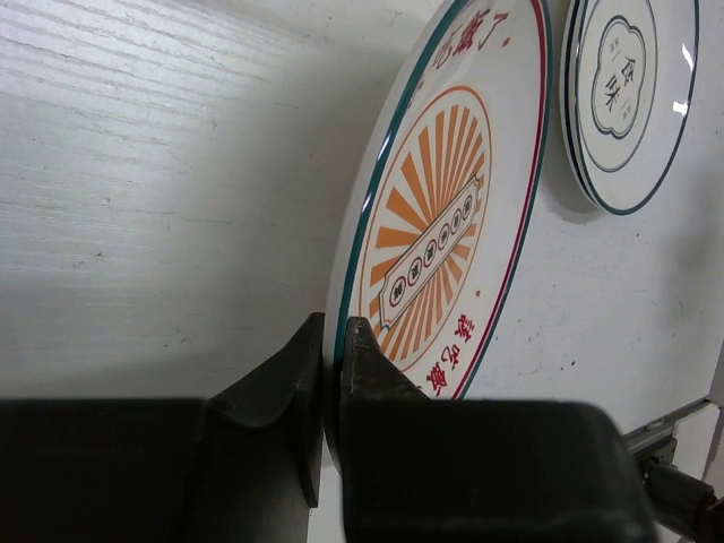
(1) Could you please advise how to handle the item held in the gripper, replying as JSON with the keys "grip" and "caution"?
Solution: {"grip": "hold it firmly but gently by the rim", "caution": "move slowly and set it down softly, as it may chip or break"}
(2) In the actual world, the point at (566, 50) is how far from the orange plate located at (437, 226)? Report lengths in centimeters. Reply in plain English.
Solution: The estimated distance from the orange plate located at (437, 226) to the point at (566, 50) is 13.9 cm.
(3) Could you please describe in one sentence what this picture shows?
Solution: A dark gripper is holding a decorated plate by its edge above a pale surface, with more crockery nearby.
(4) Depth to the point at (179, 141), please. Report lengths in centimeters. Reply in plain English.
Solution: From the lens, the point at (179, 141) is about 14.2 cm away.
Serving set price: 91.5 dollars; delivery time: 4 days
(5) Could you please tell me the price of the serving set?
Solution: 91.5 dollars
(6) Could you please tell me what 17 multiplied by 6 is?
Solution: It is 102.
(7) How far off is the point at (528, 255) from whoever took this picture? Report lengths in centimeters. Reply in plain English.
Solution: The point at (528, 255) is at a depth of 27.7 cm.
(8) Measured from the camera, is the orange plate located at (437, 226) farther than the point at (255, 243)? Yes or no?
Solution: Yes.
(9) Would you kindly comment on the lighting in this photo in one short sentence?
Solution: The lighting is fairly dim and uneven, with soft shadows and a few bright reflections.
